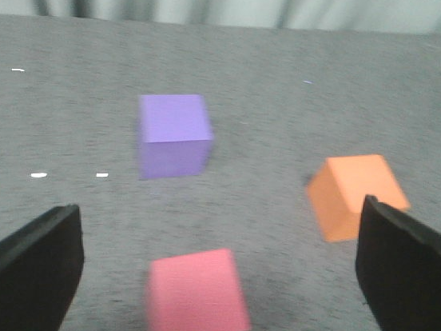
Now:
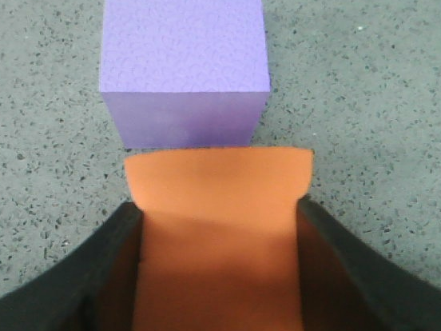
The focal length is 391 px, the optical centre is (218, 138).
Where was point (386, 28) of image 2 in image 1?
[255, 122]
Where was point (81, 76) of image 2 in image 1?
[117, 147]
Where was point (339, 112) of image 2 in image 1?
[239, 158]
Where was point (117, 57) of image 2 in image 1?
[153, 130]
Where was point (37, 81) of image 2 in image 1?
[96, 150]
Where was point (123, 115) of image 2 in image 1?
[152, 154]
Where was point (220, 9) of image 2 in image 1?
[188, 112]
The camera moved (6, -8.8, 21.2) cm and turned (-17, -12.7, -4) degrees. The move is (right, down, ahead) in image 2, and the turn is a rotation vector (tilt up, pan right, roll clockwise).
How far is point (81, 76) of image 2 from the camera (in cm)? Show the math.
Match in image 1: (117, 147)
Lens distortion: small
Corrected for the turn = (117, 147) rotated by (17, 12.7, 4) degrees = (208, 25)
Disparity in x = 208 − 81 = 127 px
Pixels from centre = 208 − 218 = -10 px
Depth = (focal length × move right − pixels from centre × move ahead) / disparity = (391 × 6 − (-10) × 21.2) / 127 = (2346 − (-212)) / 127 = 2558 / 127 = 20.1 cm
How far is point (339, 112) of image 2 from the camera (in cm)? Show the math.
Match in image 1: (239, 158)
Lens distortion: small
Corrected for the turn = (239, 158) rotated by (17, 12.7, 4) degrees = (334, 43)
Disparity in y = 43 − 112 = -69 px
Pixels from centre = 43 − 138 = -95 px
Depth = (focal length × move down − pixels from centre × move ahead) / disparity = (391 × (-8.8) − (-95) × 21.2) / (-69) = (-3440.8 − (-2014)) / (-69) = -1426.8 / (-69) = 20.7 cm
